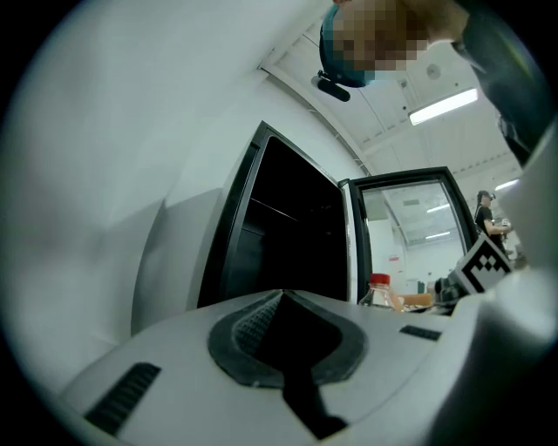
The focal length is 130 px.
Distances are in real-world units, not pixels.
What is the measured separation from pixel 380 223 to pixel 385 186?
0.423 feet

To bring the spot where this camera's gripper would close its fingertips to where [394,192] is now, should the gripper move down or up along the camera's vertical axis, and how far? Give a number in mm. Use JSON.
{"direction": "up", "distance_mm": 152}

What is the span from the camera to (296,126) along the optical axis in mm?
1105

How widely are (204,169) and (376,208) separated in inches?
27.02

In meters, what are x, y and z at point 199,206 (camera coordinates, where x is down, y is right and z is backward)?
(-0.062, -0.315, -0.468)

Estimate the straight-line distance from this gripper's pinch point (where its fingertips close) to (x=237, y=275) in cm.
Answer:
40.6

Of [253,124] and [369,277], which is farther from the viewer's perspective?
[253,124]

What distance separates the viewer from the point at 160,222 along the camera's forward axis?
369mm

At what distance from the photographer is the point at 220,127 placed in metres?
0.602

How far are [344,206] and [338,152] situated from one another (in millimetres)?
1594

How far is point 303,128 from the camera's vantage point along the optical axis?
1180 mm

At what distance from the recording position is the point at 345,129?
5.576 feet

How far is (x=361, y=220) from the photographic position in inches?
13.85

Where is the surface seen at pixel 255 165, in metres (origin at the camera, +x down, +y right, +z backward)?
(-0.111, -0.046, -0.239)

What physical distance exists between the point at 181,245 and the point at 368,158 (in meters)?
2.824

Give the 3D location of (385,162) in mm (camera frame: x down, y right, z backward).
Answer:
(-1180, 2070, -2024)

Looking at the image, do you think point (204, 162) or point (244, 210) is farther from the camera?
point (204, 162)

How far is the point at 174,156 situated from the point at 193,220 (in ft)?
0.983

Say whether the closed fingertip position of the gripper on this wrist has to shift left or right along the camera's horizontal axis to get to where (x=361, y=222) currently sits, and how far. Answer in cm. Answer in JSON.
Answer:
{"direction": "right", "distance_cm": 23.2}

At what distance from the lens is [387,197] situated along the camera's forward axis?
362 mm

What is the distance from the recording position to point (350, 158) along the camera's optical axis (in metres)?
1.922

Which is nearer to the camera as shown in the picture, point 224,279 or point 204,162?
point 224,279

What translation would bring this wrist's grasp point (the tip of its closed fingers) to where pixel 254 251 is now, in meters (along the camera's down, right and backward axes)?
(0.063, -0.111, -0.410)

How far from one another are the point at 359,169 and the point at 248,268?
251.4 centimetres

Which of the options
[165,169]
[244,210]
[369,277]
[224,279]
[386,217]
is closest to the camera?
[224,279]

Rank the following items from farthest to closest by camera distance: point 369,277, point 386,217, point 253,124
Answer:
point 253,124 → point 386,217 → point 369,277

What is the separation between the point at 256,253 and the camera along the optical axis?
1.721 ft
